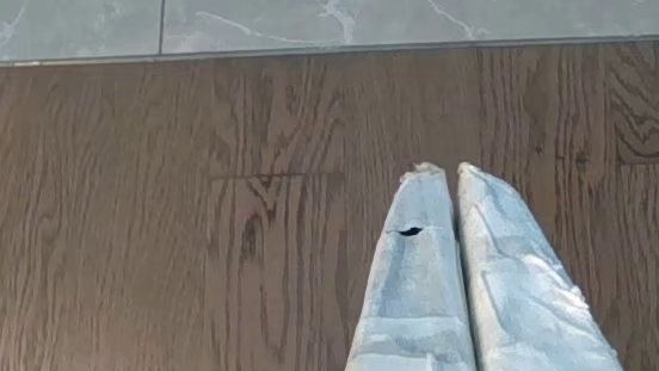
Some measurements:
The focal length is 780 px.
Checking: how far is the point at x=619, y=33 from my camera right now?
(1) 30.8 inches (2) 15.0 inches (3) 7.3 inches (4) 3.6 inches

(1)

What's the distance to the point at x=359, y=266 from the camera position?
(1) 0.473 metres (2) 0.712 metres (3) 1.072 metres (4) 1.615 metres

(2)

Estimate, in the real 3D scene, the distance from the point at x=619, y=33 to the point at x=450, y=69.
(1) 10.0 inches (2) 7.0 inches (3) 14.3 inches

(2)

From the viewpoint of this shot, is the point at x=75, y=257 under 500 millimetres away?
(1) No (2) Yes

(1)

